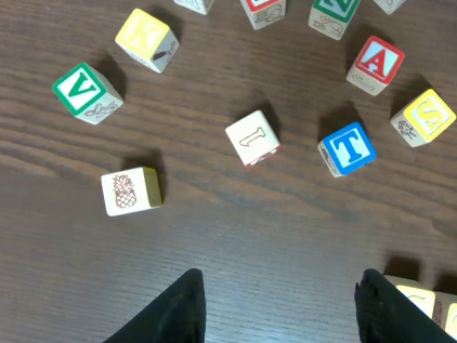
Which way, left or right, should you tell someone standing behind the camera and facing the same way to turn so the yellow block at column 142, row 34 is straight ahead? Left.
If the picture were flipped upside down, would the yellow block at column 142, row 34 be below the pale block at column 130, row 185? Yes.
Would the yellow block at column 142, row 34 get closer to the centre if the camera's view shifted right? No.
